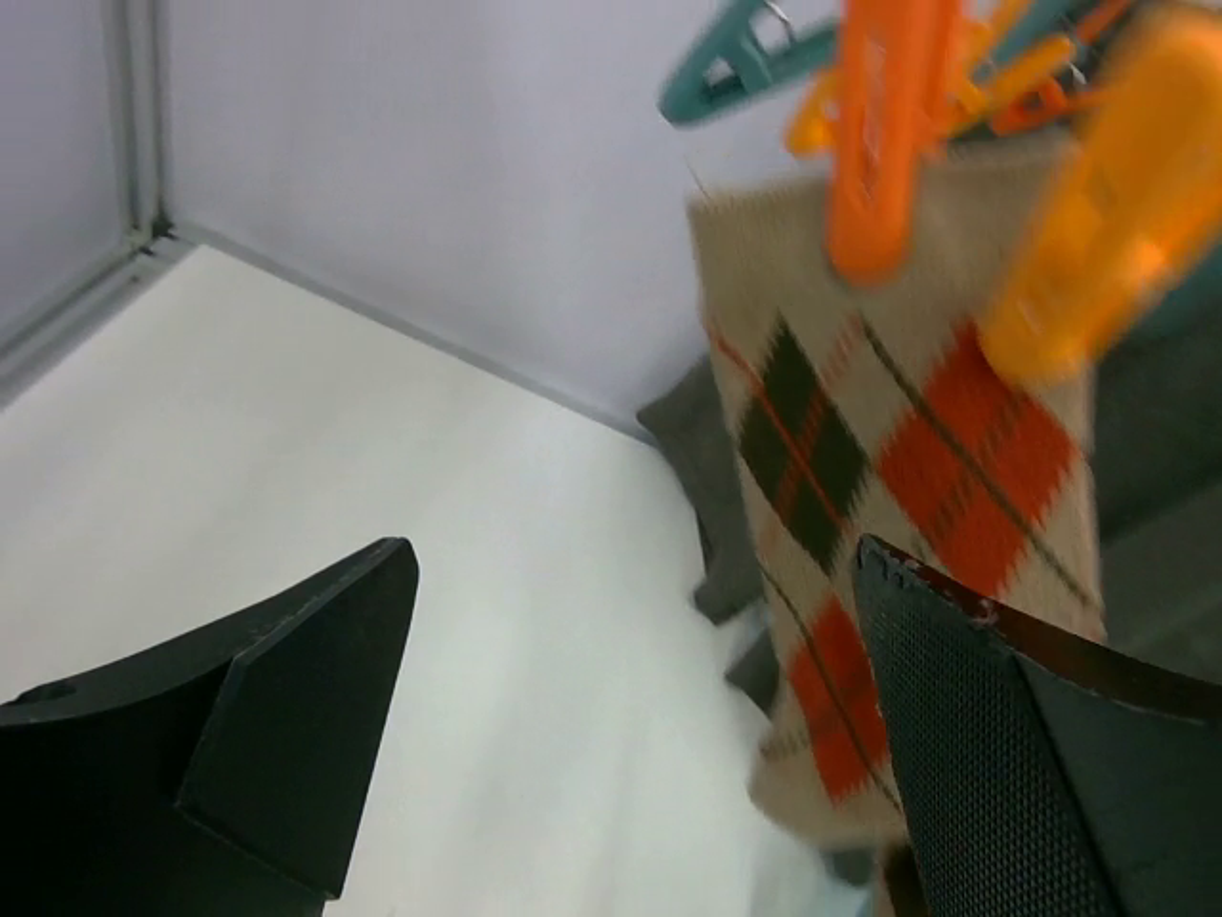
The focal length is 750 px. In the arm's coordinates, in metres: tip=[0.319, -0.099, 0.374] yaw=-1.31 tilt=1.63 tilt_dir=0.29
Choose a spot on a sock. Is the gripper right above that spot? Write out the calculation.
Sock: at (898, 478)
Where the gripper would land: below the picture
Gap right in the picture ≈ 0.050 m
Gap up in the picture ≈ 0.017 m
Picture right, in the arm's axes = (cos(yaw), sin(yaw)) = (cos(-1.31), sin(-1.31)) = (0.258, -0.966)
Picture up, in the arm's axes = (-sin(yaw), cos(yaw)) = (0.966, 0.258)
Move = gap right × picture right + gap up × picture up = 0.050 × (0.258, -0.966) + 0.017 × (0.966, 0.258) = (0.029, -0.044) m
Target = tip + move = (0.319, -0.099) + (0.029, -0.044) = (0.348, -0.143) m
Length of the move = √(0.029² + (-0.044)²) = 0.053 m
Lined up (within 0.02 m)? 0.053 ≥ 0.02, so no
